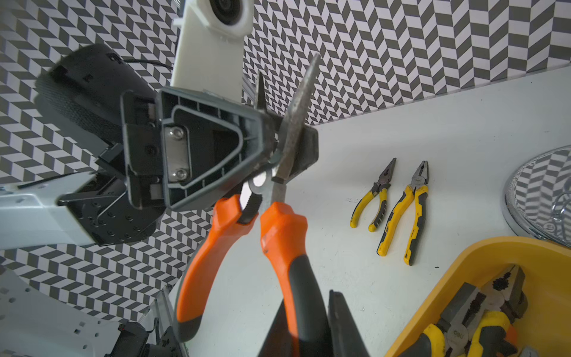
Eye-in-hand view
(1) How much greater is the camera distance to pixel <348, 84> than to pixel <425, 337>, in inches? A rough figure will do.
Solution: 15 inches
(2) If you measured straight from pixel <425, 337> to pixel <445, 261> with a ruler, what would you get, in inches? A rough figure will do.
Solution: 4 inches
(3) Depth to pixel <445, 261>, please. Report lengths in inches. A rough figure will do.
Solution: 10 inches
(4) What depth does the camera see pixel <475, 99> at, in inches? A rough figure will do.
Solution: 15 inches
(5) Does the camera see pixel <365, 207> at a greater distance than pixel <522, 211>? Yes or no?
Solution: Yes
